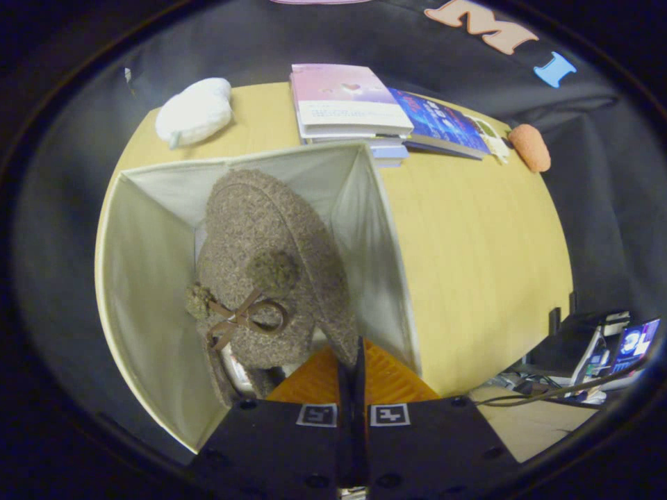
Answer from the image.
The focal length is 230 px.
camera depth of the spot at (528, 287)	35.5 cm
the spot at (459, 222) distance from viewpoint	35.8 cm
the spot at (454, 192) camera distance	37.7 cm
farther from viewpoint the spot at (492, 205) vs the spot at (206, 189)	the spot at (492, 205)
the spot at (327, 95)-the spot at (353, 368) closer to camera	the spot at (353, 368)
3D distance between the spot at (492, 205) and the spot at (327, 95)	40.2 cm
